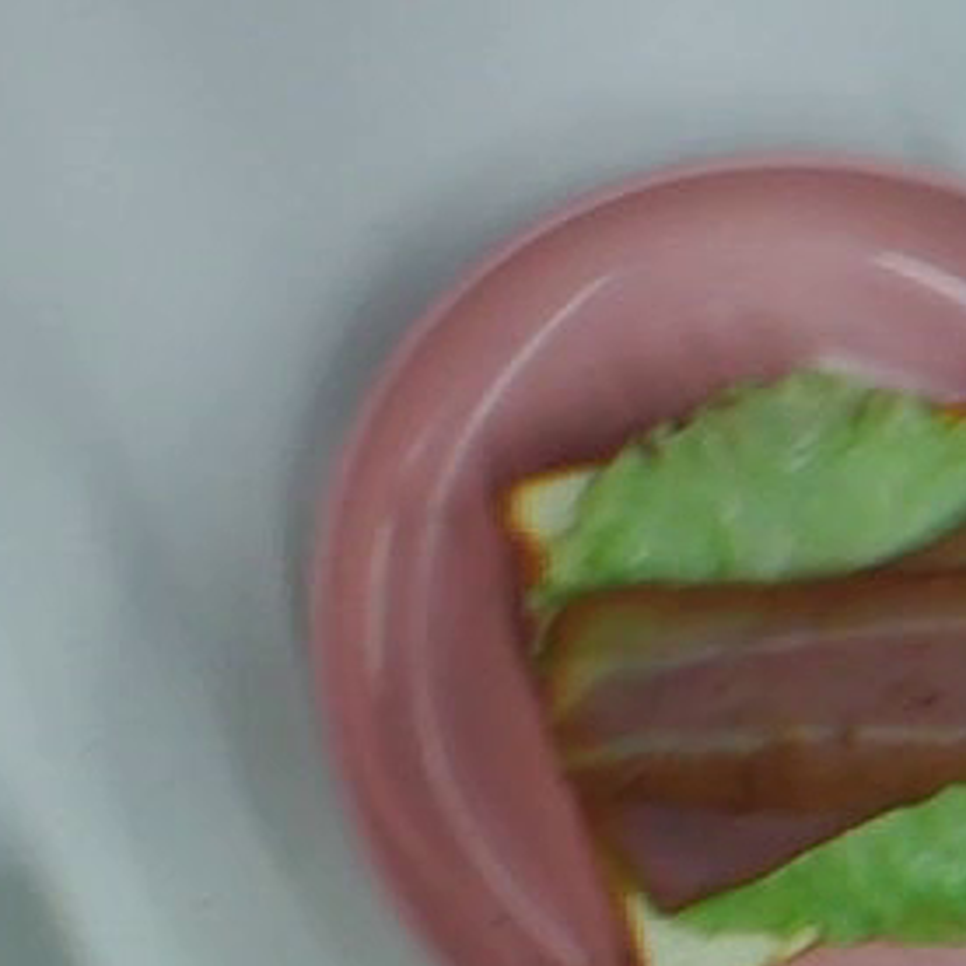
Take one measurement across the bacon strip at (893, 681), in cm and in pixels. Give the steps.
Actual size ≈ 4.5 cm
Edge pixels: (885, 569), (902, 803)
Size in pixels = √((902 − 885)² + (803 − 569)²) = 235 px
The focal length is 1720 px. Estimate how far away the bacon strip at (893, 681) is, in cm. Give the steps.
Distance = focal length × actual size ÷ size in pixels = 1720 × 4.5 ÷ 235 = 32.9 cm
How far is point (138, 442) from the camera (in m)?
0.370
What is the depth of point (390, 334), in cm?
37.7
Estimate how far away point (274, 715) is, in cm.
36.4
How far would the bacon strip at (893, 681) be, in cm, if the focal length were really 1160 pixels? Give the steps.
Distance = focal length × actual size ÷ size in pixels = 1160 × 4.5 ÷ 235 = 22.2 cm
